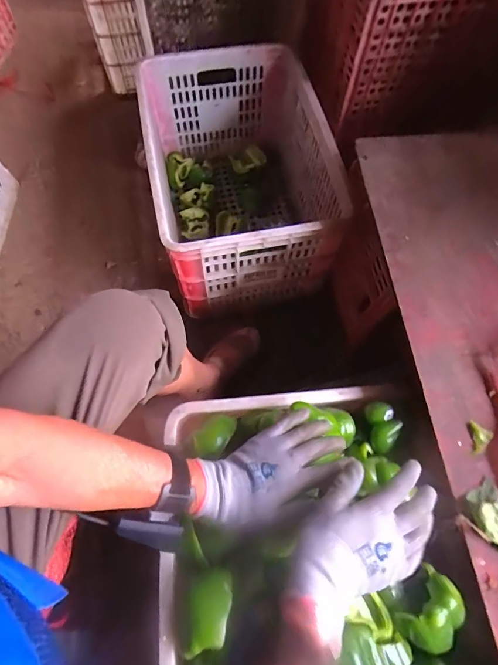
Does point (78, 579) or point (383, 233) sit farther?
point (78, 579)

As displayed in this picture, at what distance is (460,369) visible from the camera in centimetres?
49.4

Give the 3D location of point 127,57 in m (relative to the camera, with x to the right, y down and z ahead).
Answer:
(-0.340, -0.768, 1.051)

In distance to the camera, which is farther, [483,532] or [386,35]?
[386,35]

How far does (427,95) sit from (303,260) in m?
0.421

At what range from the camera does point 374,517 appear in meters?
0.353

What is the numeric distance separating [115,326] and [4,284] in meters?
0.723

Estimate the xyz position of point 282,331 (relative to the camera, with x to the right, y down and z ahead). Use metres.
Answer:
(0.080, -0.002, 0.907)

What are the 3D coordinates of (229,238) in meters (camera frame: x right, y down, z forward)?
(-0.032, -0.160, 0.639)

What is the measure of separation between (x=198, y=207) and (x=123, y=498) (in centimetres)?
75.5

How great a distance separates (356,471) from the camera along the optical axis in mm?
387

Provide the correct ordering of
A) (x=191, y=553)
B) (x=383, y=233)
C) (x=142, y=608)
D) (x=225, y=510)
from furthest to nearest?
(x=142, y=608), (x=383, y=233), (x=191, y=553), (x=225, y=510)

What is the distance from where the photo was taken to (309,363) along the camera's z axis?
2.970 ft

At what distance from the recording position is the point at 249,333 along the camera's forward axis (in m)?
0.835

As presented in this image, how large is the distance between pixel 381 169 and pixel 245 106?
0.495 m

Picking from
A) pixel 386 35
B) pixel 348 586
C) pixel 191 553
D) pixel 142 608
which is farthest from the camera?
pixel 142 608

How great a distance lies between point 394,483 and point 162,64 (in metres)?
0.881

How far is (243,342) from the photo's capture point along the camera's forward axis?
83.7 centimetres

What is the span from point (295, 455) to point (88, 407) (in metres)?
0.228

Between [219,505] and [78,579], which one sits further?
[78,579]

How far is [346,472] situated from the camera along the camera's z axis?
1.284 feet

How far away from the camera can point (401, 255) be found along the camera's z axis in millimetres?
548

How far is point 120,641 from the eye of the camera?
69.5cm
